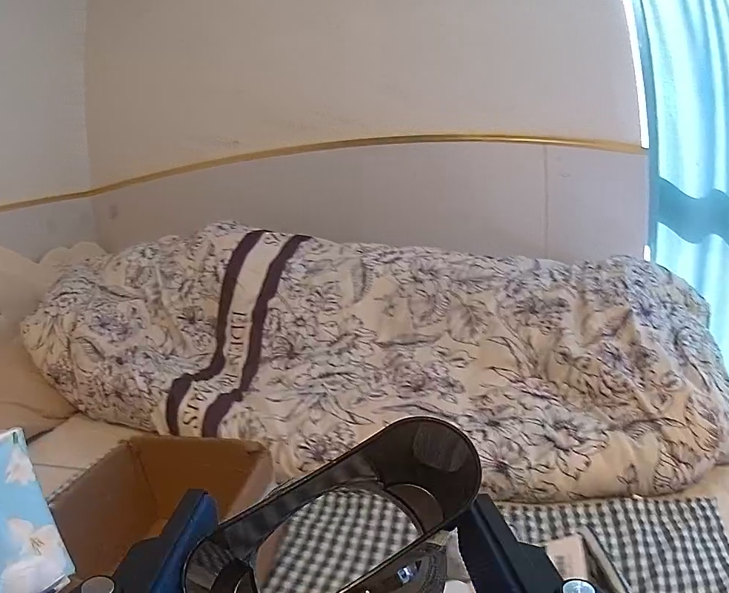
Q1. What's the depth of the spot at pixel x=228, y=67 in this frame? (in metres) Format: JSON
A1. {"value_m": 1.443}

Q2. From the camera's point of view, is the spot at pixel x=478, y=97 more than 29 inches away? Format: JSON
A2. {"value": true}

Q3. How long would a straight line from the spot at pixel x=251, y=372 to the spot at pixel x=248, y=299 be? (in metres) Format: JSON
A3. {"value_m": 0.172}

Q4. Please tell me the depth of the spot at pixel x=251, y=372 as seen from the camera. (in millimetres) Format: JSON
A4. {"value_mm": 914}

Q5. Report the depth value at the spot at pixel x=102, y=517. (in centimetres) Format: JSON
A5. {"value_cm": 46.9}

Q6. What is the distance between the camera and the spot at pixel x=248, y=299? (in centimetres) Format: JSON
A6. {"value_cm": 99.2}

